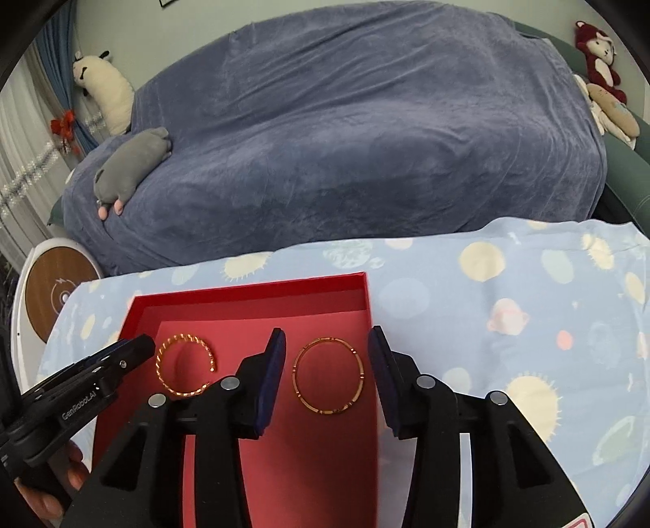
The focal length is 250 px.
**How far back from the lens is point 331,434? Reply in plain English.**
Somewhere near 149 millimetres.

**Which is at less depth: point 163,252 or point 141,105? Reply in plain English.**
Point 163,252, it seems.

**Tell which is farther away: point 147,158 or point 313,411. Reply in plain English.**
point 147,158

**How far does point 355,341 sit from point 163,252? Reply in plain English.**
~842 millimetres

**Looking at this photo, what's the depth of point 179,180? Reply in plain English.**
The camera is 673 millimetres from point 179,180.

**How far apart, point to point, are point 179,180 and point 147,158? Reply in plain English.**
357 millimetres

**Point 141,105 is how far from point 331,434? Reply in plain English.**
roughly 1659 millimetres

